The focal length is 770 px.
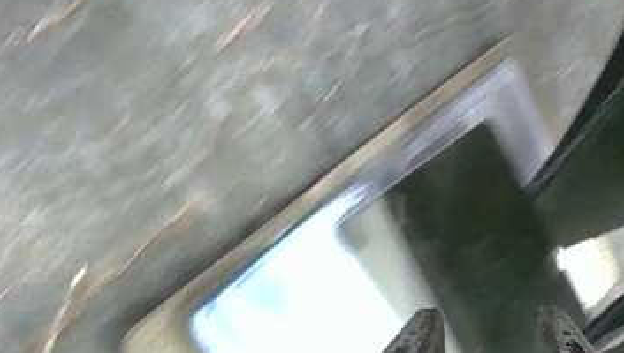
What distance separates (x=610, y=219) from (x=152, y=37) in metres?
0.141

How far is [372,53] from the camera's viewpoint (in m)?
0.223

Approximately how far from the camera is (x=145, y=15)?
18.7 centimetres

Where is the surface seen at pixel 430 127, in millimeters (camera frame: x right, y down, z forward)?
(36, -15, 235)

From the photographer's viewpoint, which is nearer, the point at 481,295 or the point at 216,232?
the point at 216,232

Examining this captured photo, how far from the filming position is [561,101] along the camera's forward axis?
0.272 m

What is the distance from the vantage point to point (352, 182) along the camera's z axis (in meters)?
0.216

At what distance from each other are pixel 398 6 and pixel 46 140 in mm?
105

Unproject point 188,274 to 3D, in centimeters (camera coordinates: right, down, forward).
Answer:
(-2.8, 2.3, 18.9)

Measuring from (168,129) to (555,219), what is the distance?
0.114m

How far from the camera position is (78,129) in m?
0.178

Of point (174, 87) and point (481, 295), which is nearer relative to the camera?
point (174, 87)

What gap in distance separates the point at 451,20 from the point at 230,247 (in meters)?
0.103

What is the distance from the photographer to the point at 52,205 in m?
0.174

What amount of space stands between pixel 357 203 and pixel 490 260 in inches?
1.88

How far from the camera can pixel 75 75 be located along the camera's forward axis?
0.178m

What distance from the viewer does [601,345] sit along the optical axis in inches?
6.76

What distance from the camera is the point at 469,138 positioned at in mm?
221

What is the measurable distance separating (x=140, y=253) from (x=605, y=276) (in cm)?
18.3

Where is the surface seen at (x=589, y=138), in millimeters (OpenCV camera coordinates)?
(77, -11, 205)
